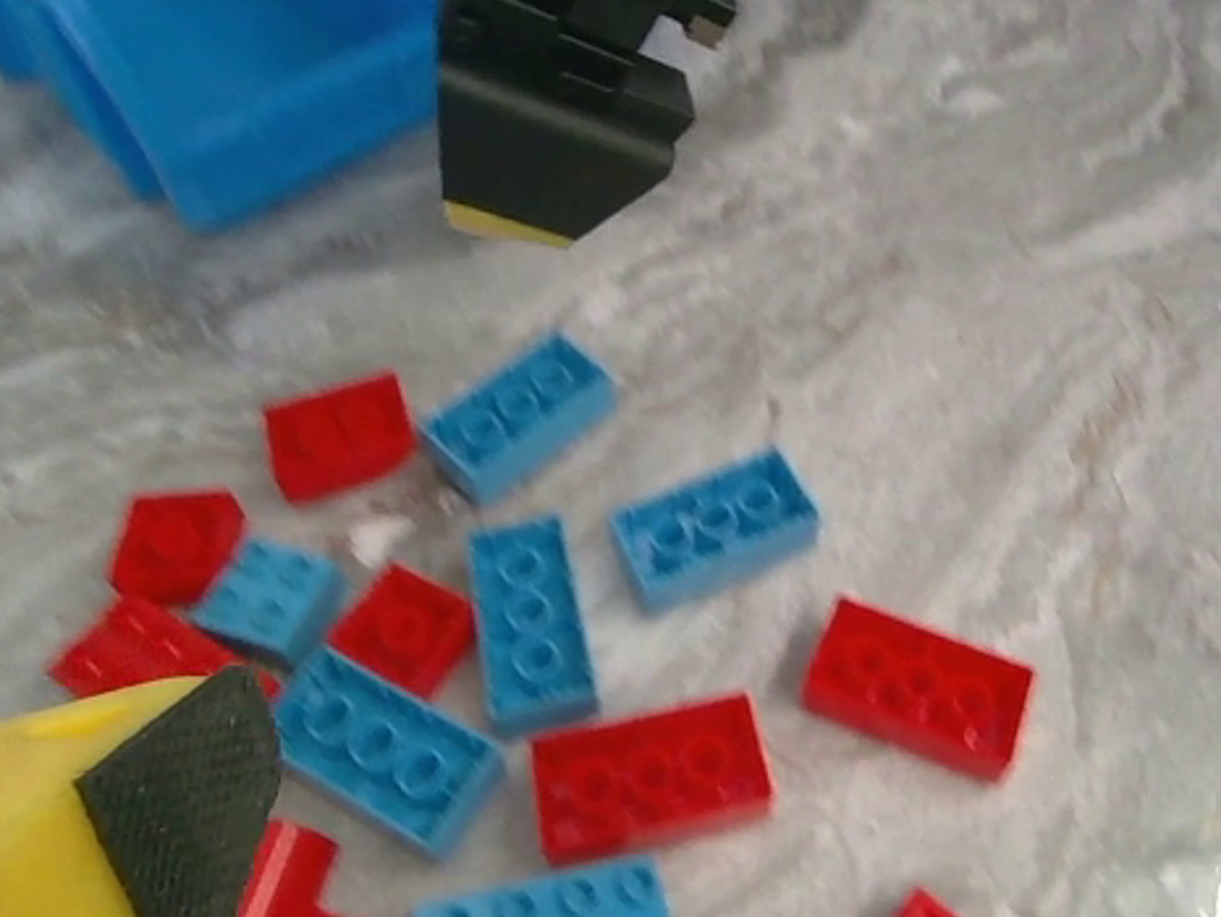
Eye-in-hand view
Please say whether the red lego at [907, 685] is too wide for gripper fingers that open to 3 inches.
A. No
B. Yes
A
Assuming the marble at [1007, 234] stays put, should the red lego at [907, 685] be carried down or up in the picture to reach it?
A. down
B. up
B
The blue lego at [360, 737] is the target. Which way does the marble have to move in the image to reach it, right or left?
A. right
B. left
B
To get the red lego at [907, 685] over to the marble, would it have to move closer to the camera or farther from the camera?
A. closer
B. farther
B
